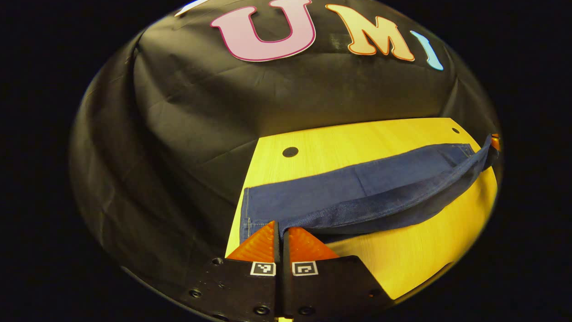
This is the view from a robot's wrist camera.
Input: Depth comparison between the point at x=270, y=230 and the point at x=247, y=246: which is farther?
Output: point at x=270, y=230
Input: Depth comparison between the point at x=267, y=233 and the point at x=251, y=252: which is farther?
Output: point at x=267, y=233
Input: Distance of the point at x=321, y=246 from camera < 3.5 cm? (Y/N)
Output: N.
Input: Calculate the distance from the point at x=321, y=246 to the point at x=275, y=243. Give it in centimetres.
Output: 3.3
